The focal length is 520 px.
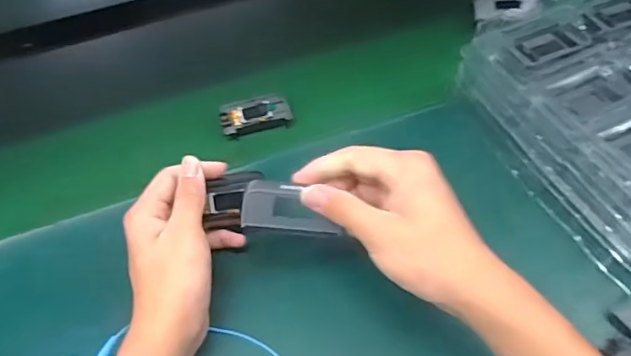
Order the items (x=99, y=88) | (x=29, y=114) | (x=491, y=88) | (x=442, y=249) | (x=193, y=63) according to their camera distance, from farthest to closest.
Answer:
(x=193, y=63)
(x=99, y=88)
(x=29, y=114)
(x=491, y=88)
(x=442, y=249)

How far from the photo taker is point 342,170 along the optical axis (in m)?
0.376

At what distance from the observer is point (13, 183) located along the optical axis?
26.67 inches

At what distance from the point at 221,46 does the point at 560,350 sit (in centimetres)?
98.0

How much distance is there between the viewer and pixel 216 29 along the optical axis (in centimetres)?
110.6

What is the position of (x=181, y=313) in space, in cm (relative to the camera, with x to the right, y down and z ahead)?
(-9.3, 9.3, 34.9)

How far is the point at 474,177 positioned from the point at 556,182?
0.290 ft

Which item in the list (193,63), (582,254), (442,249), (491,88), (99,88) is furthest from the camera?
(193,63)

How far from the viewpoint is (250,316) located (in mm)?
427

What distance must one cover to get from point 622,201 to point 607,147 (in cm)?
4.4

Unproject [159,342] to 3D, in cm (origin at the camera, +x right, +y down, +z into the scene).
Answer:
(-10.6, 11.1, 34.2)

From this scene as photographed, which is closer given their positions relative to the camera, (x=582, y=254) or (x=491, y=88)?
(x=582, y=254)

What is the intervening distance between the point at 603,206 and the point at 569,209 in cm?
2.9

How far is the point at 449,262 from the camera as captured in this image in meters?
0.335

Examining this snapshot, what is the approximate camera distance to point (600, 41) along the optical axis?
19.77 inches

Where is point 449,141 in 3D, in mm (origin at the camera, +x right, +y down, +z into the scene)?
(135, -37, 544)

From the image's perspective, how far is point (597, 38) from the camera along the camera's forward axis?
19.79 inches

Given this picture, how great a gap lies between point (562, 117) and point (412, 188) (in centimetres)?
18.6

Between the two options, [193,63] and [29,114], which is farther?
[193,63]

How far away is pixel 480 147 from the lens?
0.523m

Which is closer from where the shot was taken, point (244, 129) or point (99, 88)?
point (244, 129)

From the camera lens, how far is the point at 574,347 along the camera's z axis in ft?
1.026

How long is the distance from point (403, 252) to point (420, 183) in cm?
4.8
